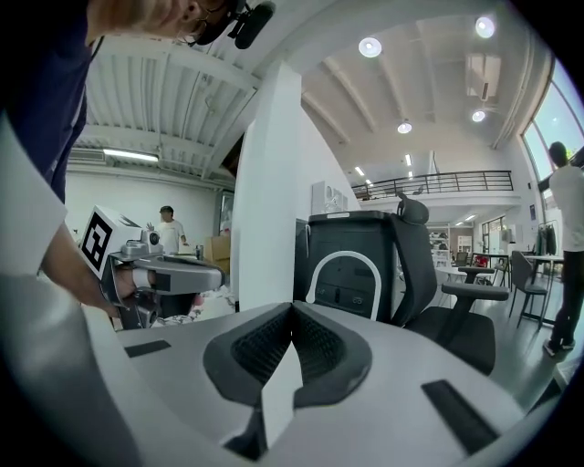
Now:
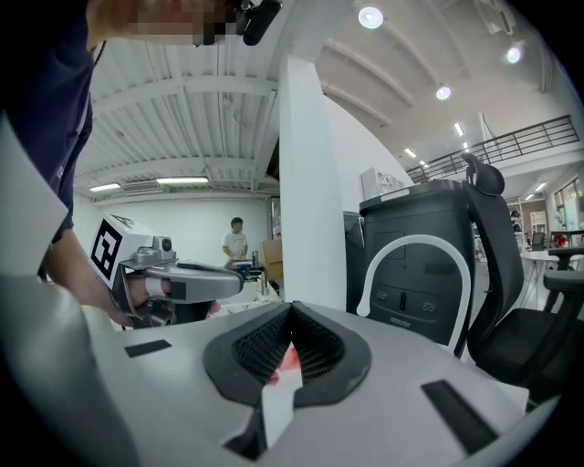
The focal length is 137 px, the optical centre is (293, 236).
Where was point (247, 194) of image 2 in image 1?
[196, 182]
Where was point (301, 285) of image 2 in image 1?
[257, 281]
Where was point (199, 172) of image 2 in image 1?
[150, 149]
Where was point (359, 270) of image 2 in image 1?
[302, 271]
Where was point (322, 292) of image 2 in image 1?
[274, 287]
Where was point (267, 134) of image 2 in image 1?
[234, 126]
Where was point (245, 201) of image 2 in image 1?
[193, 188]
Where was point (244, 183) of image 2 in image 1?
[194, 169]
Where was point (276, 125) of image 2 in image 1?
[246, 120]
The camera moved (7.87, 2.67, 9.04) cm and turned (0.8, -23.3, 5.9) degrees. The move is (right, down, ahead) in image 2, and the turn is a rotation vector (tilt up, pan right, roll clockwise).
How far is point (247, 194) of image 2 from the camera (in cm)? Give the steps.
Match in image 1: (196, 182)
Lens distortion: too large to triangulate
Depth by eye ≈ 376.4 cm
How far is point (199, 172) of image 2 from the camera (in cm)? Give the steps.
Match in image 1: (150, 149)
Lens distortion: too large to triangulate
Depth by eye ≈ 249.3 cm
